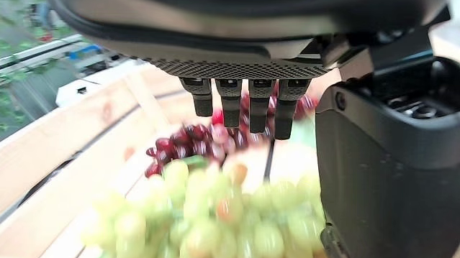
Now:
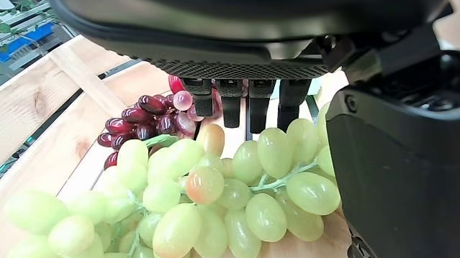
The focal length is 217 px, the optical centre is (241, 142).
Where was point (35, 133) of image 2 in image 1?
[99, 135]
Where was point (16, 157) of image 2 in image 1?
[81, 151]
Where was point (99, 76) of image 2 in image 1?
[155, 97]
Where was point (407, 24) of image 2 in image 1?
on the gripper
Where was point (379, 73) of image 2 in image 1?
on the gripper
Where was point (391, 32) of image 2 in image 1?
on the gripper
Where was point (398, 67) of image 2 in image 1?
on the gripper
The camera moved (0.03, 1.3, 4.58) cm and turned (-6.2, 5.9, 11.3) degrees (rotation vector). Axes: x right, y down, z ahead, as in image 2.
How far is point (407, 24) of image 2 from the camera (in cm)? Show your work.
Match in image 1: it moves with the camera, so can't triangulate
Estimated depth ≈ 4.7 cm
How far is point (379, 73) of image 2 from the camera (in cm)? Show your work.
Match in image 1: it moves with the camera, so can't triangulate
Estimated depth ≈ 5.1 cm
